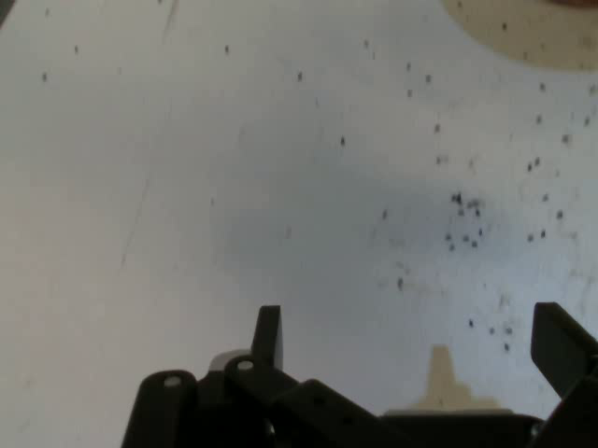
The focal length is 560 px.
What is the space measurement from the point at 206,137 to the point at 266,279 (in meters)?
0.09

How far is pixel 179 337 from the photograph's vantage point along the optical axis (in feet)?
0.99

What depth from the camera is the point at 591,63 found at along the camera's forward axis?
0.999 ft

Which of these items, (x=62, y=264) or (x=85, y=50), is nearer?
(x=62, y=264)

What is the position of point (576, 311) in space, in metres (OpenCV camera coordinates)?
(0.134, 0.042, 0.276)

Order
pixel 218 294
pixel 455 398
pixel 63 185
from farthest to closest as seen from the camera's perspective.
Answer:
pixel 63 185
pixel 218 294
pixel 455 398

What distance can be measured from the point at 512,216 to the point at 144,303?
201 millimetres

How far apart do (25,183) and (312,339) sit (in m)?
0.20

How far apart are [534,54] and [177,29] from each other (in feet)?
0.69

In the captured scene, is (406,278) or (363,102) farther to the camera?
(363,102)

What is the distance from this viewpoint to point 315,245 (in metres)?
0.30

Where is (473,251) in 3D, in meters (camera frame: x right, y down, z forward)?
(0.089, 0.014, 0.289)

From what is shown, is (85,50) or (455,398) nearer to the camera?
(455,398)

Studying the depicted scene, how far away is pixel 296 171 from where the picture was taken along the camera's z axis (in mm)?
316

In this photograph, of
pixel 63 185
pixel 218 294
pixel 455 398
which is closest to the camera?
pixel 455 398

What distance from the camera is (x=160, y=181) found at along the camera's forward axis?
0.33 meters

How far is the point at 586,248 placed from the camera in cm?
28.2

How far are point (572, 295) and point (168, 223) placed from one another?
214 mm

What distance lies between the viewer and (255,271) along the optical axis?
305mm

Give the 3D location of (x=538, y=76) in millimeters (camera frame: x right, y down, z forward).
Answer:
(129, -80, 307)

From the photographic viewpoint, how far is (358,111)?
319 mm

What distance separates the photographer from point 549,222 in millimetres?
287

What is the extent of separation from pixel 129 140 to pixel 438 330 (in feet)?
0.68
